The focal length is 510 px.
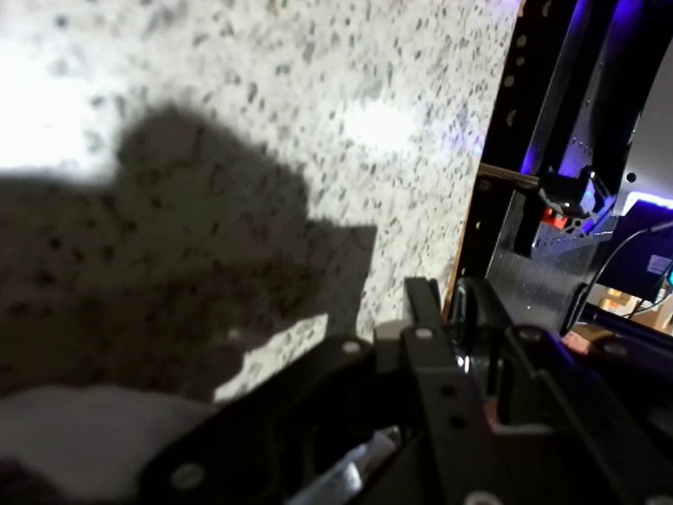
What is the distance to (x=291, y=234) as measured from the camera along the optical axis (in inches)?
5.37

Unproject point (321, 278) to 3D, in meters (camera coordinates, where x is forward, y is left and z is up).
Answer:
(0.156, 0.005, -0.008)

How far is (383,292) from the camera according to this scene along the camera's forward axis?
0.642 feet

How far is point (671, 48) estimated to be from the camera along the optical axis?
1.285ft

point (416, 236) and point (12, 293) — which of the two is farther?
point (416, 236)

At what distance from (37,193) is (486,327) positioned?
106mm

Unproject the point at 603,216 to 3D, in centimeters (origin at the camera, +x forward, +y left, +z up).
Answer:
(42.7, -22.4, 3.0)

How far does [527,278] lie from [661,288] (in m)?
0.463

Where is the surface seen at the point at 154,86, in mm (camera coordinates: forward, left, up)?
(90, 31, 29)

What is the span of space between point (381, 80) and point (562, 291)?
0.568 metres

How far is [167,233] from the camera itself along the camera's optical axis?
0.340 feet

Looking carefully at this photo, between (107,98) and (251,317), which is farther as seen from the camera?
(251,317)

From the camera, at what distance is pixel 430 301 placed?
148mm

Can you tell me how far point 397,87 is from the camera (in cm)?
15.4

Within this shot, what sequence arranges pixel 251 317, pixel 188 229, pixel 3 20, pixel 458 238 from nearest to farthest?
pixel 3 20, pixel 188 229, pixel 251 317, pixel 458 238

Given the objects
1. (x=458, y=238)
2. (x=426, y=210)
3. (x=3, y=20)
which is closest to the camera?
(x=3, y=20)

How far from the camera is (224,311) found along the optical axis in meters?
0.125

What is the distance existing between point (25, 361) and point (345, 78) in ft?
0.310

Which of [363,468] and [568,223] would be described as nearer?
[363,468]

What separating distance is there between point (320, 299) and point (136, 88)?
3.50 inches

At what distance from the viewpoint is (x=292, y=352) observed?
6.19 inches

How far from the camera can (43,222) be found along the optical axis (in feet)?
0.271
